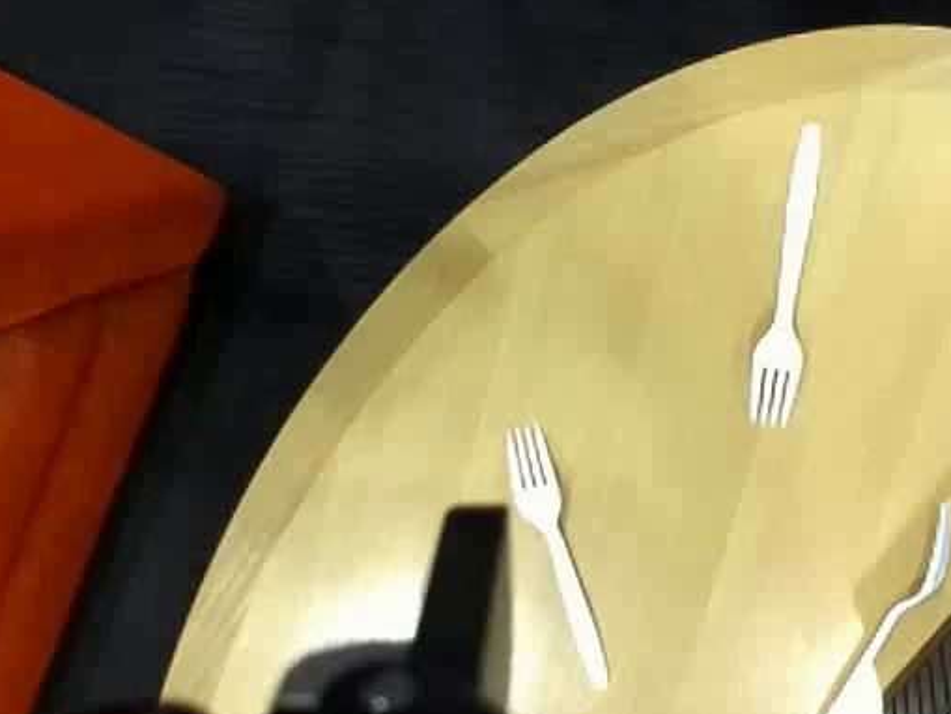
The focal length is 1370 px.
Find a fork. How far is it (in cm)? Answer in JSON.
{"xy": [559, 550], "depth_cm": 76.9}
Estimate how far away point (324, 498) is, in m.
0.764
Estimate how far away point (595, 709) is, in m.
0.794
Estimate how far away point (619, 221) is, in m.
0.720
